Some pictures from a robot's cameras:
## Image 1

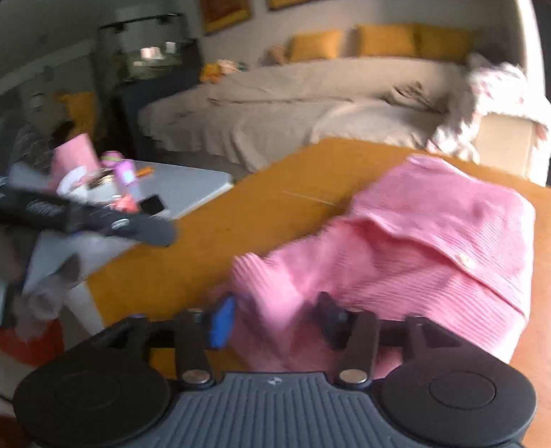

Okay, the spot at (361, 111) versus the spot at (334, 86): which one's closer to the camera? the spot at (361, 111)
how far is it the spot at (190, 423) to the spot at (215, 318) 59 millimetres
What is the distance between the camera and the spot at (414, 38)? 1131 millimetres
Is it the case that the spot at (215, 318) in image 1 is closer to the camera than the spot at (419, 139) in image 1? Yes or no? yes
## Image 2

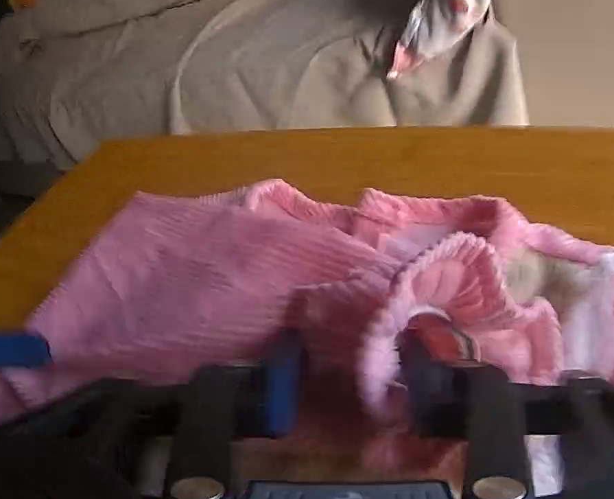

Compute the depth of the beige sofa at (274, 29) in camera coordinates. 885 millimetres
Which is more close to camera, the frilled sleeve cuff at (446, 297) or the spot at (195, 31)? the frilled sleeve cuff at (446, 297)
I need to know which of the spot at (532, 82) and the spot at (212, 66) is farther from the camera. the spot at (212, 66)
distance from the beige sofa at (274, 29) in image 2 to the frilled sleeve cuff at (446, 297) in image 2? 858 millimetres
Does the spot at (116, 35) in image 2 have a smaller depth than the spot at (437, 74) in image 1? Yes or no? no
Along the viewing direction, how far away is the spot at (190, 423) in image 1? 40 millimetres
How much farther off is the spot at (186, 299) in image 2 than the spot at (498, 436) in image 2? 143 millimetres
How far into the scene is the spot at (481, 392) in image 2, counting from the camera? 80 millimetres
